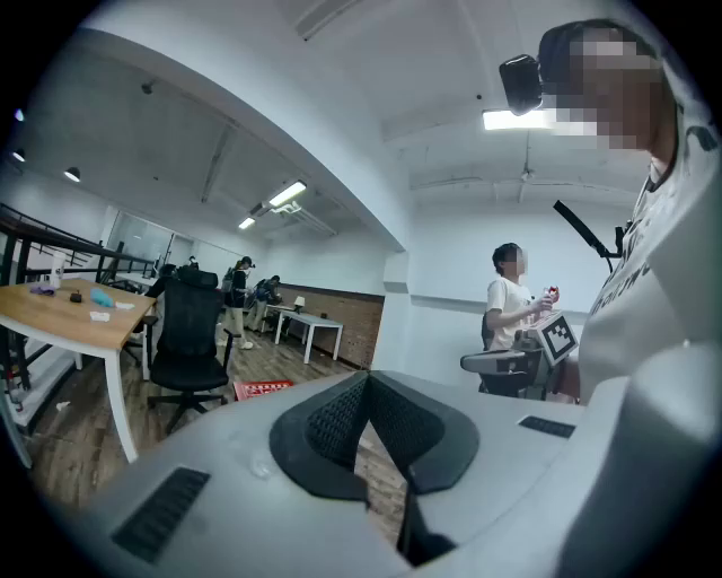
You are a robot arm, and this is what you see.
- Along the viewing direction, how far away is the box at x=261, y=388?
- 0.77 m
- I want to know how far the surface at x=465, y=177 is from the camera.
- 2.04 m
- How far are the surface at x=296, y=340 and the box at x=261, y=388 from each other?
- 3.61 m
